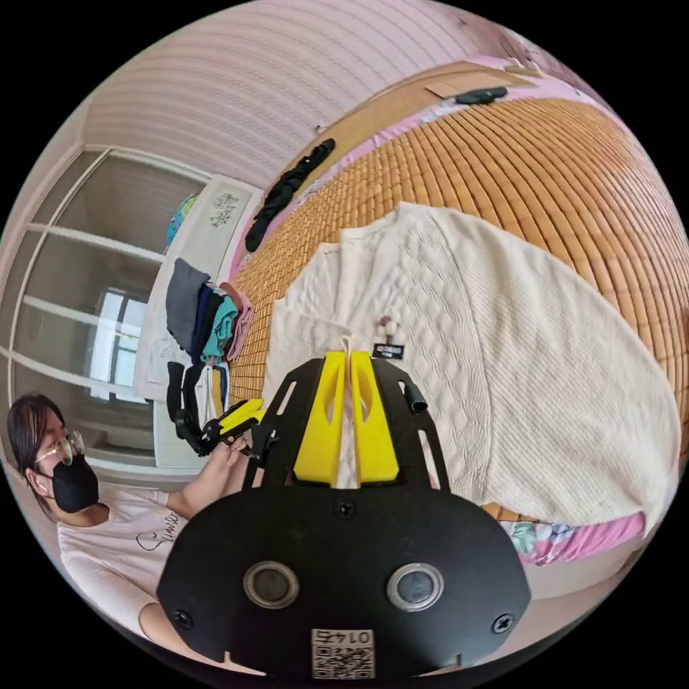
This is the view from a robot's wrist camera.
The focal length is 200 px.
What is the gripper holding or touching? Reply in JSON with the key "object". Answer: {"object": "cream knitted garment"}
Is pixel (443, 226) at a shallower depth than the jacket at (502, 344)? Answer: No.
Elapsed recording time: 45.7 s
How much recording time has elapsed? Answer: The elapsed recording time is 45.7 s.
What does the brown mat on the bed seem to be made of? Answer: It seems to be made of bamboo or wooden pieces.
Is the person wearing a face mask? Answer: Yes, a black one.
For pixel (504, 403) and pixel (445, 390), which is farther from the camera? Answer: Pixel (445, 390).
